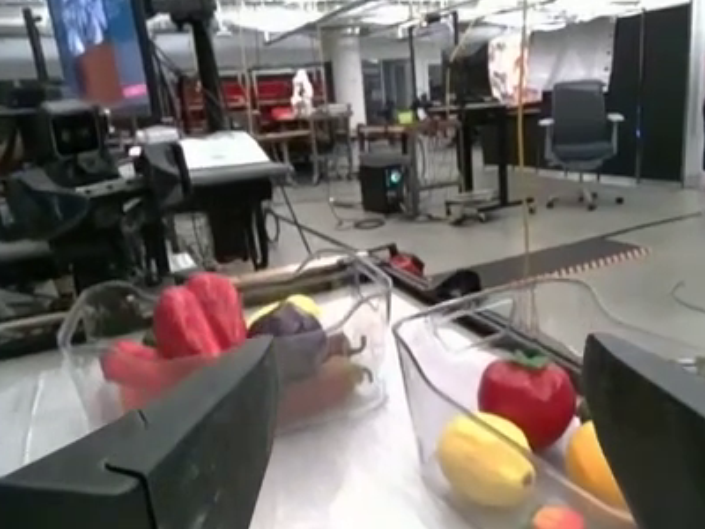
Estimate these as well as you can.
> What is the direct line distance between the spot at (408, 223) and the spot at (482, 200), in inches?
The distance is about 28.3 inches.
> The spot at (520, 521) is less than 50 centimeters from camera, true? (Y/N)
Y
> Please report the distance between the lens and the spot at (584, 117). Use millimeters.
4473 millimeters or so.
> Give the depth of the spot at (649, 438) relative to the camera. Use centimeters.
Close to 8.4 centimeters.
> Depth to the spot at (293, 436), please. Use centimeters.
Somewhere near 47.6 centimeters.
